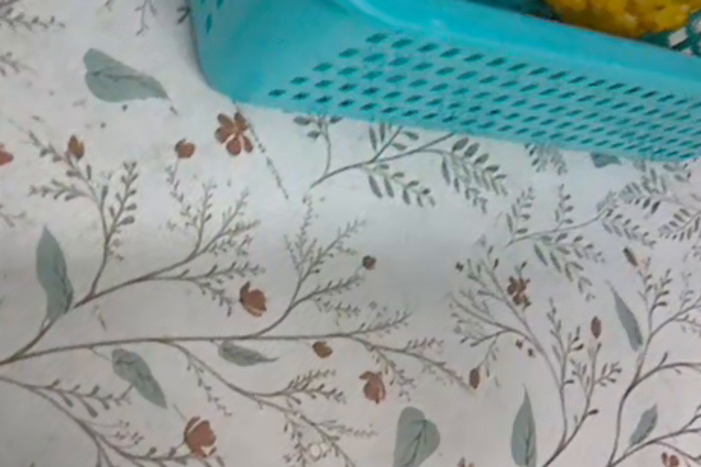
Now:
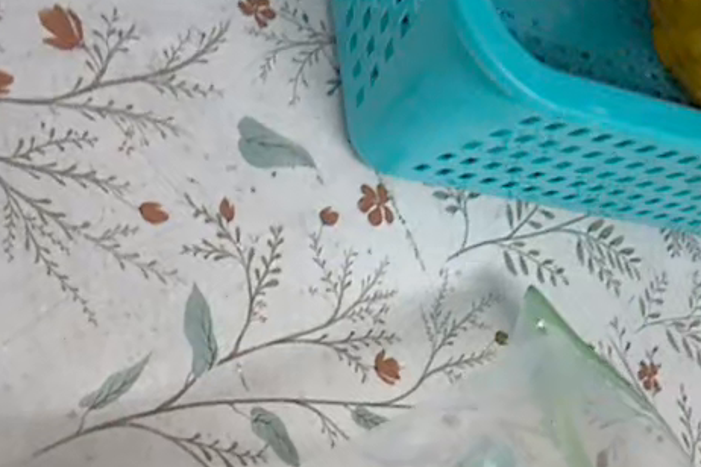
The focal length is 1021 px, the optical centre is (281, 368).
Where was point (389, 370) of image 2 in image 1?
[254, 302]
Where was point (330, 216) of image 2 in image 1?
[185, 148]
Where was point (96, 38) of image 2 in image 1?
out of view
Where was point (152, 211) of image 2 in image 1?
out of view
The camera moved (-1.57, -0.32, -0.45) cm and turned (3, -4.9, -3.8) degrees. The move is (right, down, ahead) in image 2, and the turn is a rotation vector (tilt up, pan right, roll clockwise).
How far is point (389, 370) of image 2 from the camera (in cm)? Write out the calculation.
In image 1: (254, 302)
Lens distortion: small
Without the rotation = (254, 302) rotated by (-3, 4.9, 3.8) degrees = (344, 357)
Parallax in x = 344 - 389 = -45 px
Pixels from centre = 344 - 281 = 63 px
Depth = (focal length · move right - pixels from centre · move ahead) / parallax = (1021 · (-1.57) - 63 · (-0.45)) / (-45) = (-1602.97 - (-28.35)) / (-45) = -1574.62 / (-45) = 35.0 cm
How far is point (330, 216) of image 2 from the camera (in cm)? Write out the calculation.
In image 1: (185, 148)
Lens distortion: small, but non-square pixels can throw off triangulation
Depth ≈ 35.6 cm
